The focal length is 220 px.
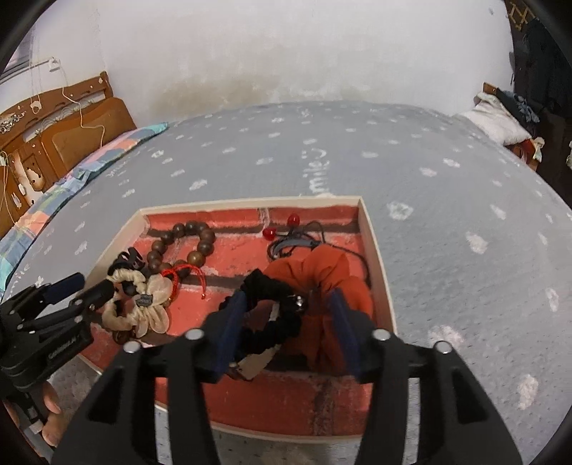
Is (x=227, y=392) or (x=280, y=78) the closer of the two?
(x=227, y=392)

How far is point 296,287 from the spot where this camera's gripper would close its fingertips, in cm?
4.0

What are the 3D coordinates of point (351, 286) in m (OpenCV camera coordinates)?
(0.042, 0.033, 0.134)

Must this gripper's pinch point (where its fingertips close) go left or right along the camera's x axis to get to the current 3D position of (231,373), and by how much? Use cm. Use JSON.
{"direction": "left", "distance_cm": 3.6}

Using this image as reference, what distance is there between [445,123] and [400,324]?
3.475ft

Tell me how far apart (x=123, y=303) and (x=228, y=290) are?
0.435 ft

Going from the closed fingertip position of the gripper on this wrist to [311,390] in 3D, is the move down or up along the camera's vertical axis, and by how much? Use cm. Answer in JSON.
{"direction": "down", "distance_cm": 7.5}

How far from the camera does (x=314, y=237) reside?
0.827ft

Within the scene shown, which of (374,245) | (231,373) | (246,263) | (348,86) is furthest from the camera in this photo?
(348,86)

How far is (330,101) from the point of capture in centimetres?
109.5

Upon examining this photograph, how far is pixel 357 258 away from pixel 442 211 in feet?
0.560

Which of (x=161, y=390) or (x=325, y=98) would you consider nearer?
(x=161, y=390)

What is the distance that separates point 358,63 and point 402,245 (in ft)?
4.153

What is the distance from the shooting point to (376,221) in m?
0.264

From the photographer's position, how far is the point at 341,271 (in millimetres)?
165

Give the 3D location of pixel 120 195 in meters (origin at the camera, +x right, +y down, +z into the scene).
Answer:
(-0.421, -0.100, 0.438)

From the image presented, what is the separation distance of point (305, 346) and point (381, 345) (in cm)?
7.4

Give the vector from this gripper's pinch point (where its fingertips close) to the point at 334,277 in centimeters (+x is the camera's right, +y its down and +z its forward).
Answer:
(3.5, -0.5, 3.2)

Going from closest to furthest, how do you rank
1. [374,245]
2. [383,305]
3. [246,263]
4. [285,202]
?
[383,305] < [374,245] < [246,263] < [285,202]

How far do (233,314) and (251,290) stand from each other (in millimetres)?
57

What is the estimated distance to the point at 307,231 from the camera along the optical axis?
261mm

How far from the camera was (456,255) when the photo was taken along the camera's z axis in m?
0.201

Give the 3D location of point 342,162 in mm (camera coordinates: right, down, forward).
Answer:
(111, -144, 411)

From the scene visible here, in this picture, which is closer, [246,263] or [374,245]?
[374,245]

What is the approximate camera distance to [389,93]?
3.386 feet

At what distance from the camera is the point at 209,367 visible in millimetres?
62

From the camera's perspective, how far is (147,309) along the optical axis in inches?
6.69
